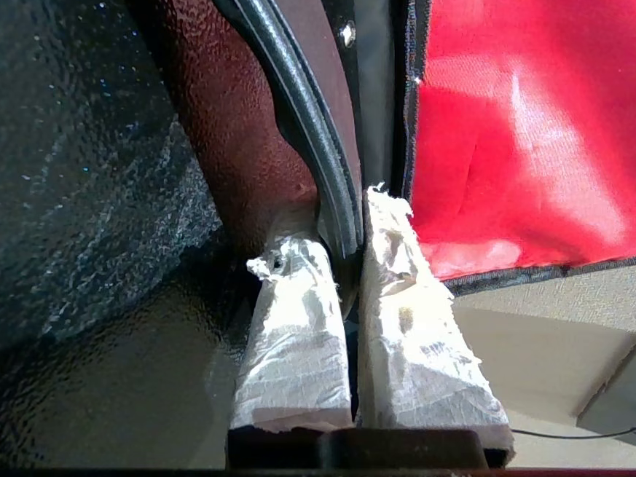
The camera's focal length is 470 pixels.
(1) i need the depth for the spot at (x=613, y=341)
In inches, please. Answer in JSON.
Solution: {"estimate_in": 15.8}
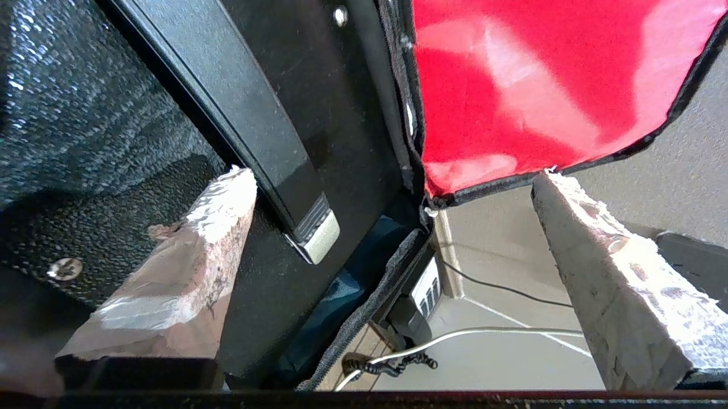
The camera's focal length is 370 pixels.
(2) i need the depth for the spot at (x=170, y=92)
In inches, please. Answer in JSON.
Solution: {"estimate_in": 5.2}
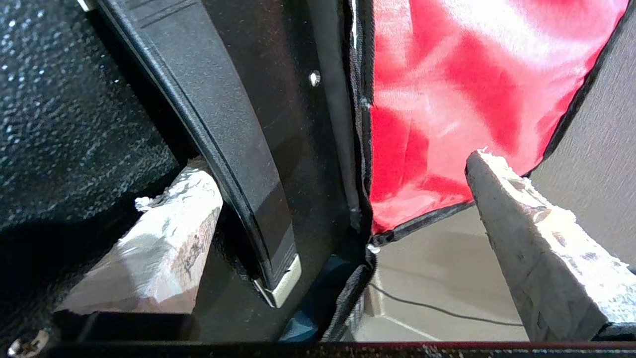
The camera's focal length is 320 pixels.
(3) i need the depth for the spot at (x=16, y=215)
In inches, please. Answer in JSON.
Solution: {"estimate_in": 3.3}
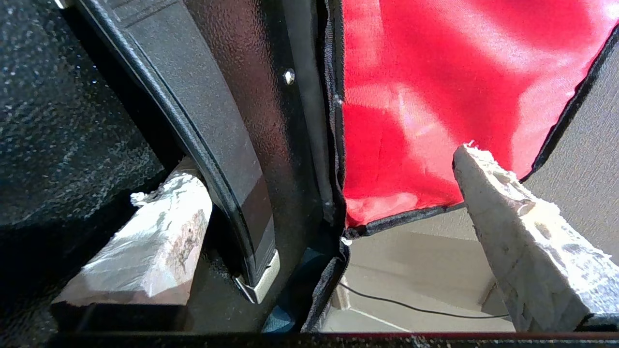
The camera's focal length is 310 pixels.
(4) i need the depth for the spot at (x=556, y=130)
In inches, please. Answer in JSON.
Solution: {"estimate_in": 8.9}
